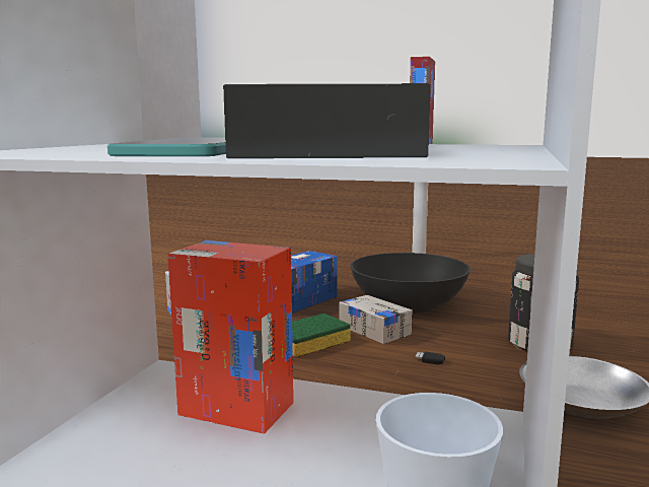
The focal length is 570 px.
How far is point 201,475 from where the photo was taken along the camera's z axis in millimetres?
475

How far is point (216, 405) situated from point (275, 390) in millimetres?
58

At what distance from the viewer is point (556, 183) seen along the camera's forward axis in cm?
26.3

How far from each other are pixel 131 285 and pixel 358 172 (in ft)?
1.419

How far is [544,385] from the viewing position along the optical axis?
324 millimetres

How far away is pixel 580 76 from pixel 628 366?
0.560 metres

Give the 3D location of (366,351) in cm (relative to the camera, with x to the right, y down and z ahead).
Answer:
(5.5, 14.0, 74.6)

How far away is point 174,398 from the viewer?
1.993ft

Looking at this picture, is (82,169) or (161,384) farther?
(161,384)

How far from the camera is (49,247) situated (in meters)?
0.526

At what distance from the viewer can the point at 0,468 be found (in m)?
0.486

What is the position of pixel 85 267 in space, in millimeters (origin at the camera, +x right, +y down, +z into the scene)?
(-238, 24, 573)

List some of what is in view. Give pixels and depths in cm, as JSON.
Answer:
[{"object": "bowl", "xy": [412, 272], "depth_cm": 100.3}, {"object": "box", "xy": [376, 319], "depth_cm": 77.2}, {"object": "block", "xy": [327, 121], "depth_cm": 34.8}, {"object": "phone", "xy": [170, 148], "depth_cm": 37.3}]

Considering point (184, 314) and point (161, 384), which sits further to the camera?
point (161, 384)

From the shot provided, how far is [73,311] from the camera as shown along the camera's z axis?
1.841ft

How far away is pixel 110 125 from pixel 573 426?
21.85 inches

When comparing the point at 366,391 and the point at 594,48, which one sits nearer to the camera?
the point at 594,48

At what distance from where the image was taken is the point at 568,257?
26.7cm
